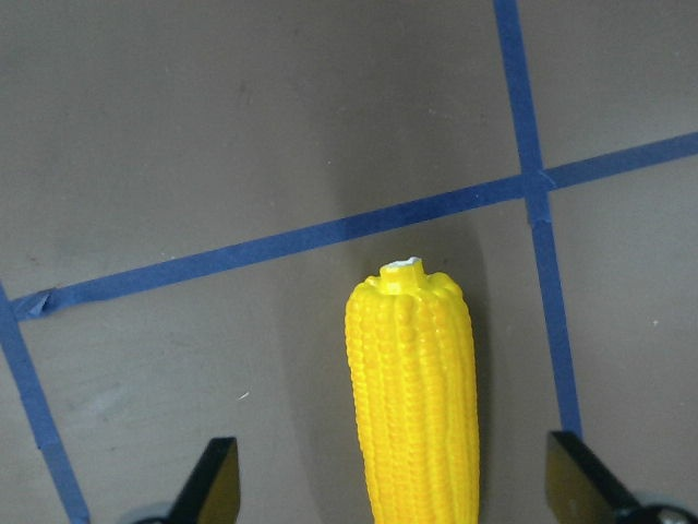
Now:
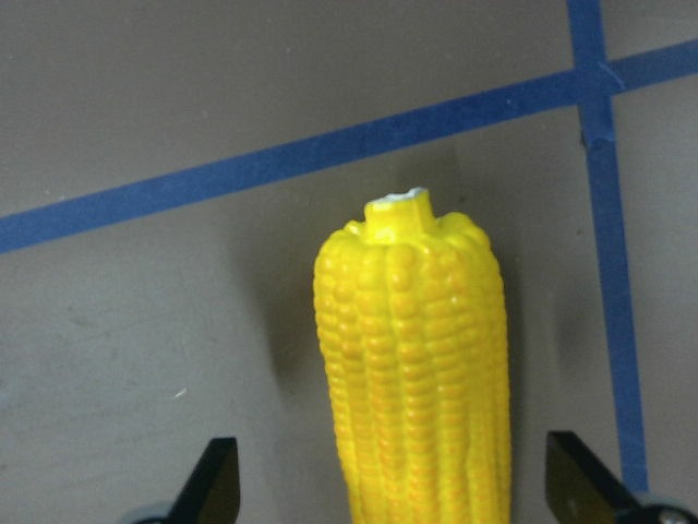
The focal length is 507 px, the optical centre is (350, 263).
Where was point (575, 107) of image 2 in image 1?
[522, 199]
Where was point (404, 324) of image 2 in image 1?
[405, 346]
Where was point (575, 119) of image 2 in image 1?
[523, 207]
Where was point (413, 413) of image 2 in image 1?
[411, 404]
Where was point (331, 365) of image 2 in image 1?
[356, 373]
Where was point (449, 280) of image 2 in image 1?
[435, 318]
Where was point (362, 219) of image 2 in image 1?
[377, 275]
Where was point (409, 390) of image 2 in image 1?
[408, 389]
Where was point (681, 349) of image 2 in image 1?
[605, 369]
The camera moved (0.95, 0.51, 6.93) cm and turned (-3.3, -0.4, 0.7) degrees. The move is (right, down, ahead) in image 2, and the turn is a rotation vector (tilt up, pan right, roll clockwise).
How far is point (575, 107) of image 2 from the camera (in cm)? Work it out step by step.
In image 1: (522, 199)
Lens distortion: small
Without the rotation = (522, 199) rotated by (3.3, 0.4, -0.7) degrees = (527, 167)
Parallax in y = 167 - 107 = 60 px
Pixels from centre = 167 - 263 = -96 px
Depth = (focal length × move down - pixels from centre × move ahead) / parallax = (507 × 0.51 - (-96) × 6.93) / 60 = (258.57 - (-665.28)) / 60 = 923.85 / 60 = 15.4 cm
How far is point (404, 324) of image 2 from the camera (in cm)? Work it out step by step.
In image 1: (405, 346)
Lens distortion: small
Without the rotation = (405, 346) rotated by (3.3, 0.4, -0.7) degrees = (409, 316)
Parallax in y = 316 - 324 = -8 px, too small to triangulate
Estimated depth ≈ 12.0 cm
